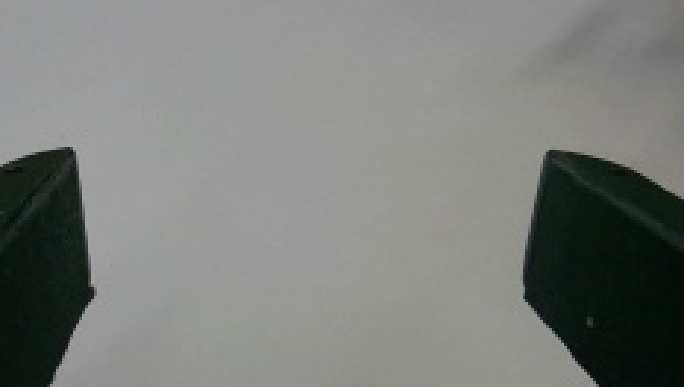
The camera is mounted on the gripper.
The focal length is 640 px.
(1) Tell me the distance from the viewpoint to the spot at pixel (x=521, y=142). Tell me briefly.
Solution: About 0.308m.
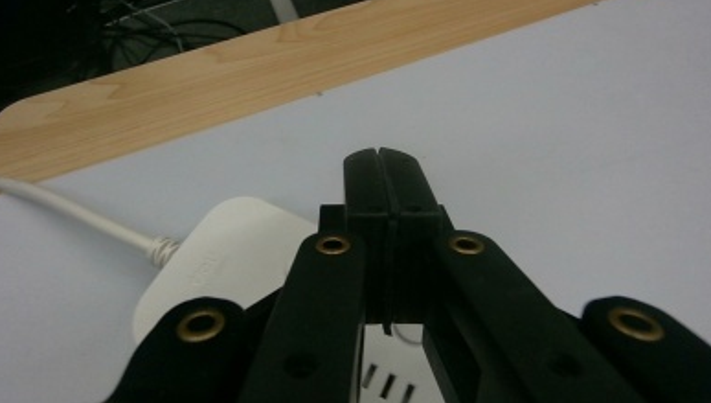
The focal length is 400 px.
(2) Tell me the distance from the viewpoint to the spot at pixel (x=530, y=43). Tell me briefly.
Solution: About 0.256m.
